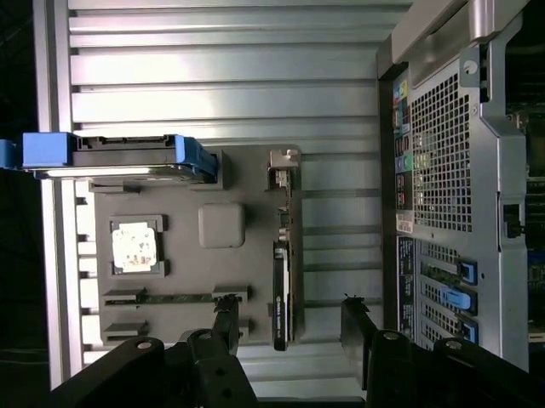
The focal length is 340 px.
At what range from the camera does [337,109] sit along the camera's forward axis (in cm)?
36.0

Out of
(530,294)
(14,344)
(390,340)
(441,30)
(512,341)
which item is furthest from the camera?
(14,344)

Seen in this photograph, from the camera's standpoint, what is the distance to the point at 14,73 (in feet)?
3.90

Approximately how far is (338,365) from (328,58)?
13.24 inches

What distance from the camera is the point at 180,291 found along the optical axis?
355mm

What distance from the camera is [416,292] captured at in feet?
1.14

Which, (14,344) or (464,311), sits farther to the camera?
(14,344)

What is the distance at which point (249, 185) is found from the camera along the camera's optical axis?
35.7 centimetres

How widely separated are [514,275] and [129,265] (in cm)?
32.3

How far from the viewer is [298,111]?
0.36 metres

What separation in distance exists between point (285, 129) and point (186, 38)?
0.14 metres

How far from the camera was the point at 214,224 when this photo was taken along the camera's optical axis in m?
0.21

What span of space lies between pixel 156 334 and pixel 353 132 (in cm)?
30.3

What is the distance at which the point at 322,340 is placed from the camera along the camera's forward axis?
36.8 cm

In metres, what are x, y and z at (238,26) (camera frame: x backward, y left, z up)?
(-0.356, 0.036, 0.194)

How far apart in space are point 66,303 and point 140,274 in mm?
97

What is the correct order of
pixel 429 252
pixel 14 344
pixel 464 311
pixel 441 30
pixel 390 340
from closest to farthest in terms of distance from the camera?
pixel 390 340
pixel 464 311
pixel 441 30
pixel 429 252
pixel 14 344

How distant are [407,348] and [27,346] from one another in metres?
1.52

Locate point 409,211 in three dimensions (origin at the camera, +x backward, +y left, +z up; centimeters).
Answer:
(-31.8, -13.1, -0.3)

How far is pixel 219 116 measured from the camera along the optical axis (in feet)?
1.18

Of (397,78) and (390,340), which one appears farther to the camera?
(397,78)

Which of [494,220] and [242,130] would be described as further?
[242,130]

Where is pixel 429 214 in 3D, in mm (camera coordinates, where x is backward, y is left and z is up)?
(-281, -133, -5)
